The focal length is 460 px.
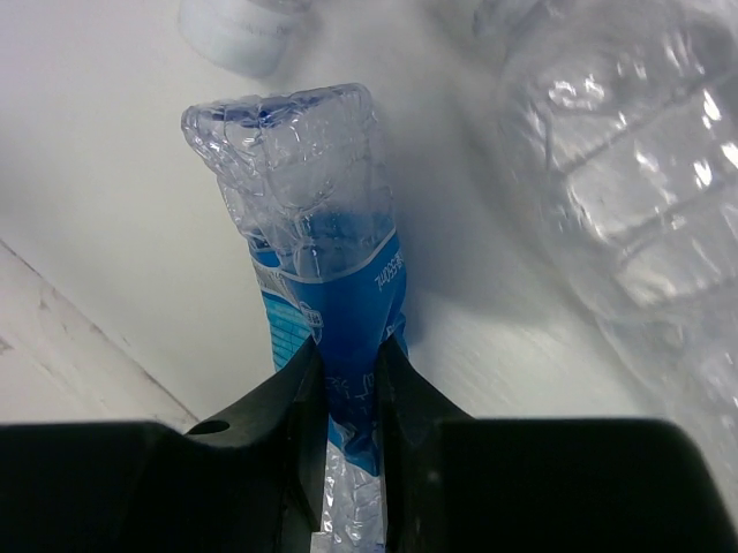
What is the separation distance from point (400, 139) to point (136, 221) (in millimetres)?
139

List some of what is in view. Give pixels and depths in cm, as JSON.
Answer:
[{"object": "blue-label bottle", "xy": [334, 289], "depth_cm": 11.3}]

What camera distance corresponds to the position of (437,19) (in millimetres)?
127

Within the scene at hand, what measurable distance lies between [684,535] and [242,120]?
10.7cm

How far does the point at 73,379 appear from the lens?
299mm

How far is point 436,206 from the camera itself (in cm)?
14.9

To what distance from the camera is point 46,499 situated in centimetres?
3.1

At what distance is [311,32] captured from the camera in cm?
14.4

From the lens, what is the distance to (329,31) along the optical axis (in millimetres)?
142

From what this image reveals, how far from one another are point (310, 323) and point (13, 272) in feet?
0.86

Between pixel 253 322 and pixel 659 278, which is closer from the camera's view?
pixel 659 278

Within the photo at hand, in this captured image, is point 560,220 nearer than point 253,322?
Yes

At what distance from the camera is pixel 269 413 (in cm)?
8.2

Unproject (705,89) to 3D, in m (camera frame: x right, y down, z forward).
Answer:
(0.079, -0.045, 0.107)

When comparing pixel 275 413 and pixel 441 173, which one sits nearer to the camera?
pixel 275 413

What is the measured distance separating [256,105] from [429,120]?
55mm

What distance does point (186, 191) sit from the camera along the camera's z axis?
19.3 cm

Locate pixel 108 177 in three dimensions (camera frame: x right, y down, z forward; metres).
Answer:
(-0.122, -0.047, 0.210)
